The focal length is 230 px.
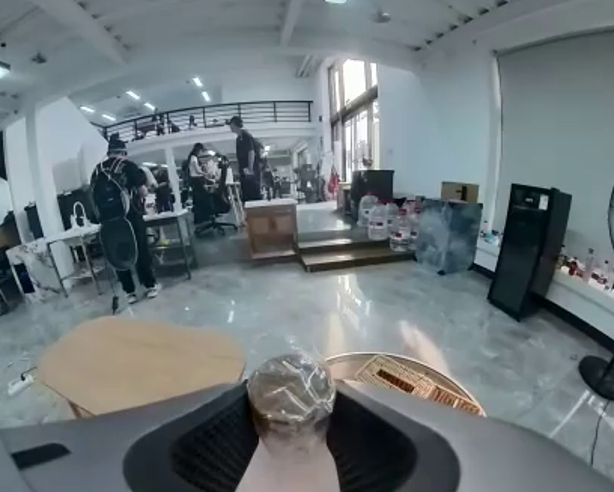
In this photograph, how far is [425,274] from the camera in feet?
8.346

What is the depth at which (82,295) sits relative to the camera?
7.170 feet

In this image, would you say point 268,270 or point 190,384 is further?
point 268,270

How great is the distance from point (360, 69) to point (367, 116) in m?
1.432

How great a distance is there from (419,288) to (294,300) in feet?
4.267

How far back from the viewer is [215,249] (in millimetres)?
3054

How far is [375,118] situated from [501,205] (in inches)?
148.08

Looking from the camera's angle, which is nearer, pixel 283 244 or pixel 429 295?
pixel 429 295

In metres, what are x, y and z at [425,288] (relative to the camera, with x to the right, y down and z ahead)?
(1.240, 0.417, 2.223)

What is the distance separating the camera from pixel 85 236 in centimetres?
212.7

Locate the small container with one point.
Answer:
(288,391)

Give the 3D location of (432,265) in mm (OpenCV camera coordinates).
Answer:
(1563, 214, 2651)

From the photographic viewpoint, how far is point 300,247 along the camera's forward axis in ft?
9.900

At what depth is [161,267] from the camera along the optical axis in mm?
2627

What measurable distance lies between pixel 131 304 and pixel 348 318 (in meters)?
2.243

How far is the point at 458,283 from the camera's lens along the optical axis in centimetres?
228.2

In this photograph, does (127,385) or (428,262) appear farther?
(428,262)

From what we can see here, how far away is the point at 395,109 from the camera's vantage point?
3.885 metres
